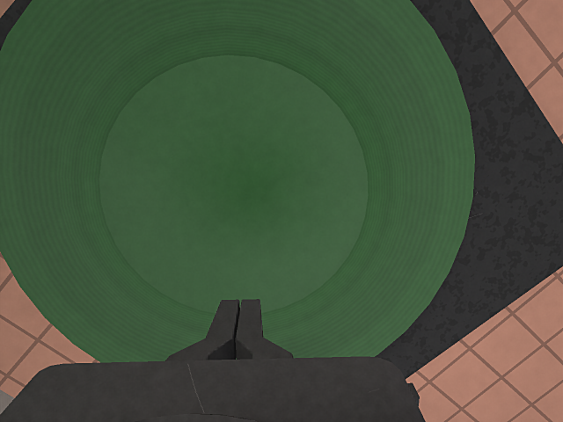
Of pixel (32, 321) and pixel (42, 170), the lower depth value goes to pixel (42, 170).
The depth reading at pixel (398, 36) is 17.5 centimetres.
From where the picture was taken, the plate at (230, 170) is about 20.0 centimetres away.
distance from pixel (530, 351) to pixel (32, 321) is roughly 33.2 centimetres
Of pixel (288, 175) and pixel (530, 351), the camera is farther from pixel (530, 351).
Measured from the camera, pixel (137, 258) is 21.2 centimetres away.
